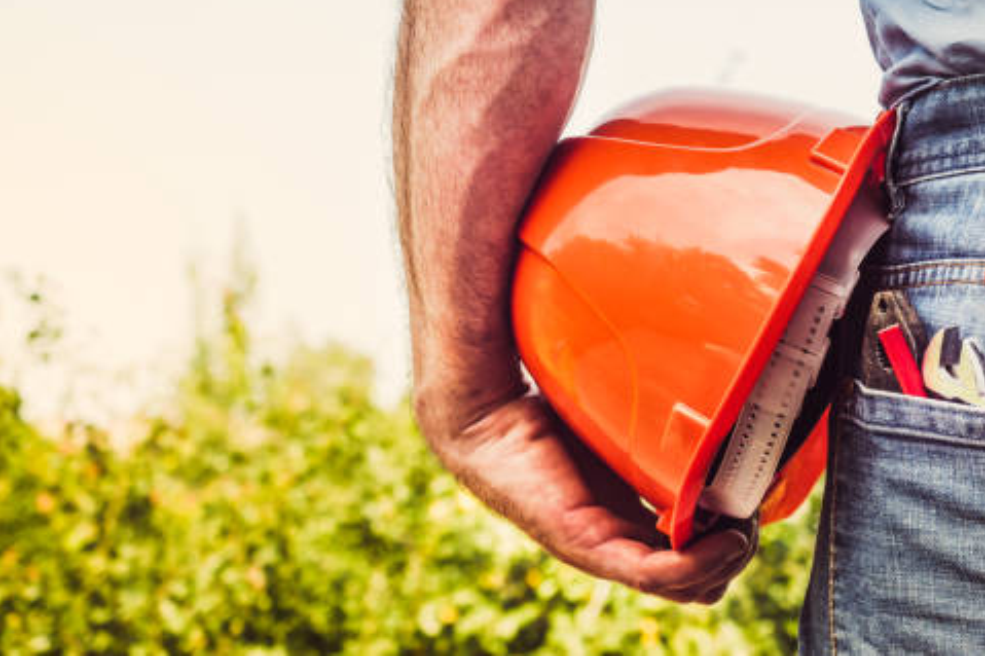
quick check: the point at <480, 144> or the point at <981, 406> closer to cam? the point at <981, 406>
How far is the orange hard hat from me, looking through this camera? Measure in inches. 31.9 inches
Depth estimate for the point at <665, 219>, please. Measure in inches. 32.9 inches
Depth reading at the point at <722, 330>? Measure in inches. 31.5 inches
